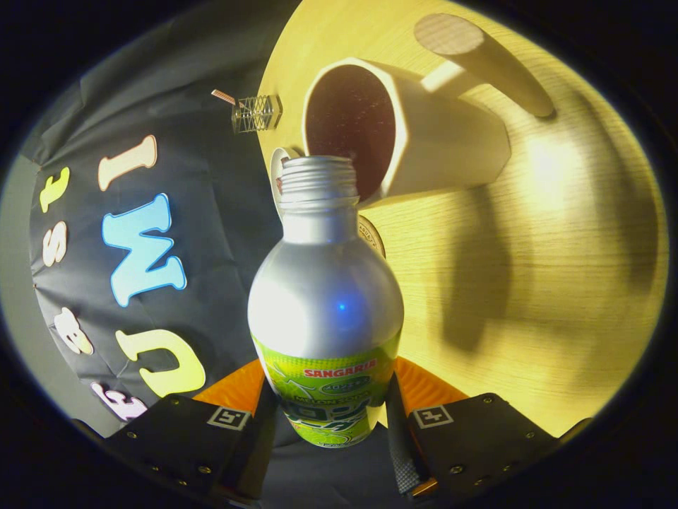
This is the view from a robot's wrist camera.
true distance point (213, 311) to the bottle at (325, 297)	25.0 inches.
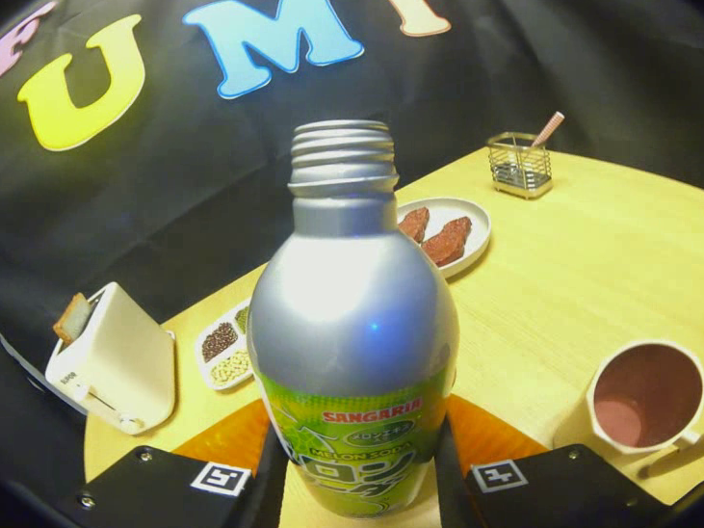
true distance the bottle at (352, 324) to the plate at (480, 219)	15.9 inches.
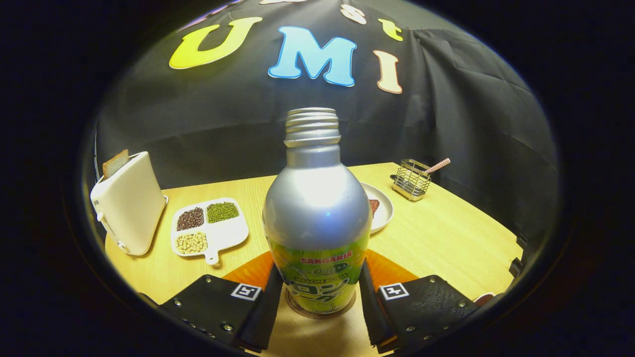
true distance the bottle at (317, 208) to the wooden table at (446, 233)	13.8 inches.
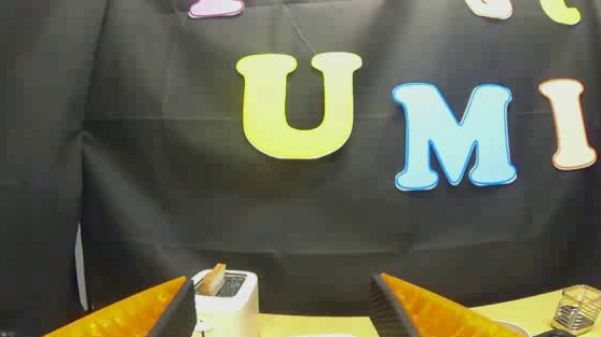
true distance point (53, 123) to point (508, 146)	45.6 inches.
